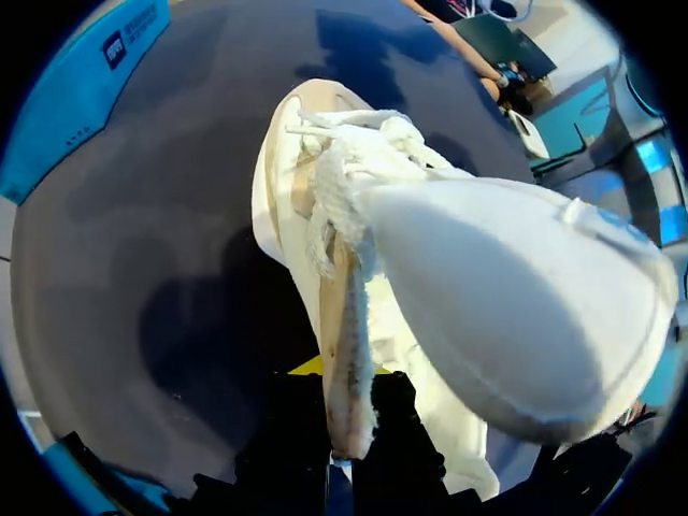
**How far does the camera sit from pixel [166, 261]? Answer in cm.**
approx. 13.4cm

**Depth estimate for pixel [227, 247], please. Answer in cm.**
approx. 14.8cm

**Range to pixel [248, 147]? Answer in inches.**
approx. 6.3in

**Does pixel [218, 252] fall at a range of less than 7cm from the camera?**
no

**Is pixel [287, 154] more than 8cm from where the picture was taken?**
yes

